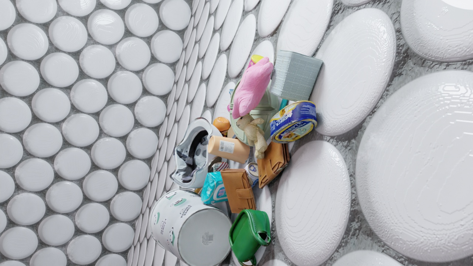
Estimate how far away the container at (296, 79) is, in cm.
83.3
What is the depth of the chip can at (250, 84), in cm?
112.4
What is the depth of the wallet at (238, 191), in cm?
95.7
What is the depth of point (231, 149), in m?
1.051
